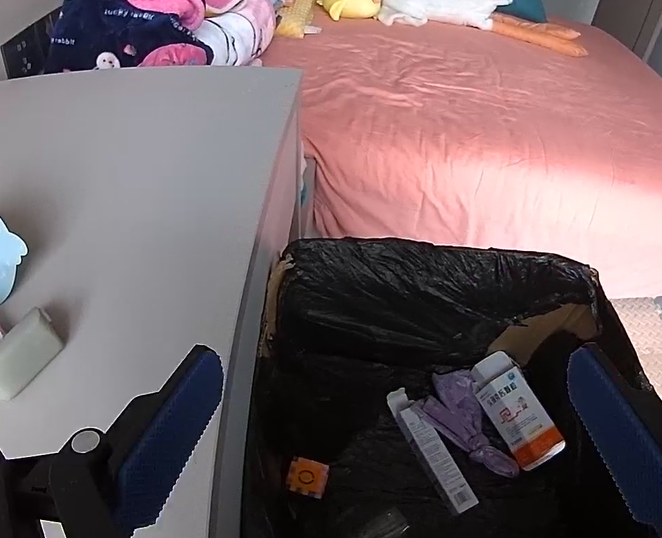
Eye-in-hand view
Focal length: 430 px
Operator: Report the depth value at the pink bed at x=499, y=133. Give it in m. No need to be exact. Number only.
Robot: 0.89
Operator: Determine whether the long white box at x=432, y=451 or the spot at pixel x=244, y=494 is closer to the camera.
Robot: spot at pixel x=244, y=494
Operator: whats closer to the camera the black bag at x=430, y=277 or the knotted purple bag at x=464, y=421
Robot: black bag
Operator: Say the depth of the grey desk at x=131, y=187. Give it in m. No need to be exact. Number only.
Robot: 0.29
